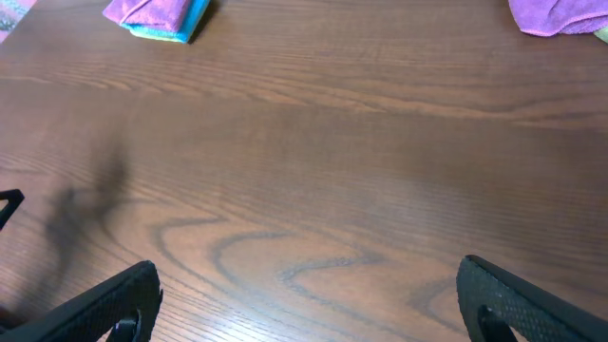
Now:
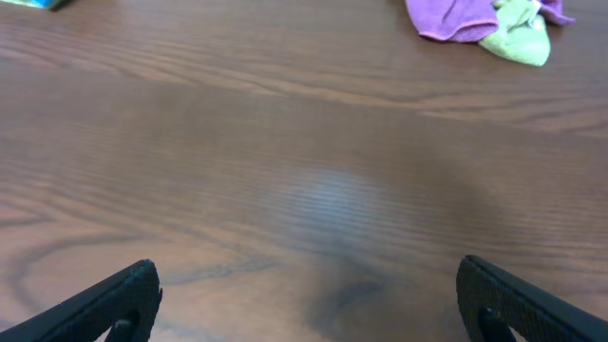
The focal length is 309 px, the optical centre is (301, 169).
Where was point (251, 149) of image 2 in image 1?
[359, 164]
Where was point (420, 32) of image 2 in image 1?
[521, 29]
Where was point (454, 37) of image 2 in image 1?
[562, 31]
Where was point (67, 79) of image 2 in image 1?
[213, 106]
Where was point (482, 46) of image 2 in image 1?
[597, 37]
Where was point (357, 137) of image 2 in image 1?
[451, 150]
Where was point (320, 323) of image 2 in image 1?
[419, 305]
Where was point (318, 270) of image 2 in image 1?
[417, 265]
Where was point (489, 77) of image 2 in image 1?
[601, 75]
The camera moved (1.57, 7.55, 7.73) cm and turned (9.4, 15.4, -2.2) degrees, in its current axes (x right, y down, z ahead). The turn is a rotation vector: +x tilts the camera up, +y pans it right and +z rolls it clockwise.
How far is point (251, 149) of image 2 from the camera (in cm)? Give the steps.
Match in image 1: (359, 164)
Lens distortion: small
Without the rotation = (359, 164) rotated by (-9.4, -15.4, 2.2) degrees = (274, 216)
Parallax in y = 216 - 149 = 67 px
Pixels from centre = 216 - 169 = 47 px
Depth = (focal length * move down - pixels from centre * move ahead) / parallax = (309 * 7.55 - 47 * 7.73) / 67 = (2332.95 - 363.31) / 67 = 1969.64 / 67 = 29.4 cm
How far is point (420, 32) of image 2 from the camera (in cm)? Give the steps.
Match in image 1: (521, 29)
Lens distortion: small
Without the rotation = (521, 29) rotated by (-9.4, -15.4, 2.2) degrees = (410, 106)
Parallax in y = 106 - 32 = 74 px
Pixels from centre = 106 - 169 = -63 px
Depth = (focal length * move down - pixels from centre * move ahead) / parallax = (309 * 7.55 - (-63) * 7.73) / 74 = (2332.95 - (-486.99)) / 74 = 2819.94 / 74 = 38.1 cm
